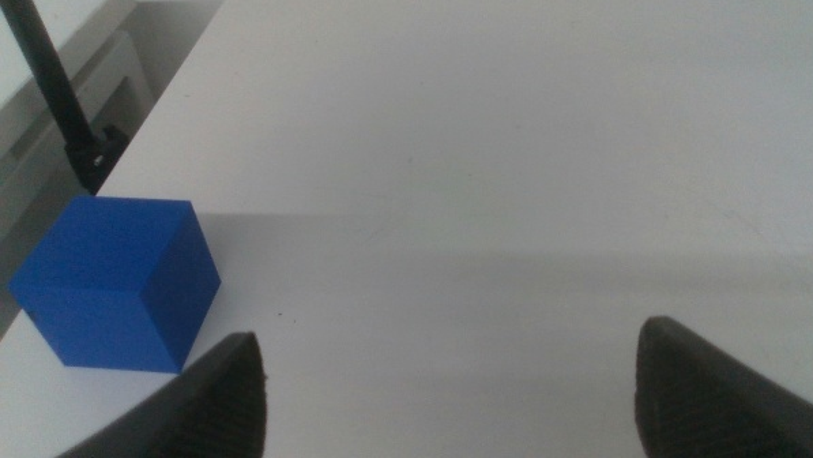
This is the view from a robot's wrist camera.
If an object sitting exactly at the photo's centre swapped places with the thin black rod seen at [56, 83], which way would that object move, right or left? left
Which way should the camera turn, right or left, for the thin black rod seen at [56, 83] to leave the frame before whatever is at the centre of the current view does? right
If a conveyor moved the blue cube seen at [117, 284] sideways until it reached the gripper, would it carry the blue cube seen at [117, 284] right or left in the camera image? right
